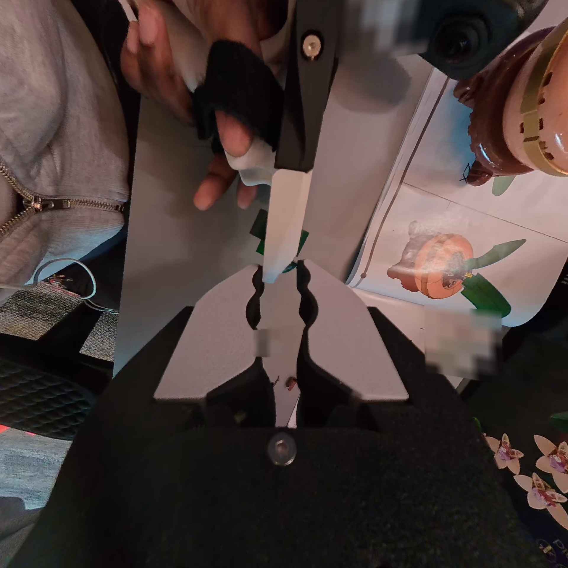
[request] In this picture, how far from the camera is the point at <167, 39>?
[reply] 10.5 cm
[request] Determine whether the point at <6, 553> is positioned farther from the camera than the point at <255, 182>.
[reply] yep
[request] How far is it from the point at <255, 182> over to the point at <494, 199>?
[reply] 20.2 cm
[request] What's the range from the camera to the point at <494, 199>?
[reply] 19.8 cm
[request] Distance of the point at <95, 178> from the lens?
[reply] 19.6 cm
[request] Next: the point at <352, 411> or the point at <14, 543>, which is closer to the camera?
[reply] the point at <352, 411>
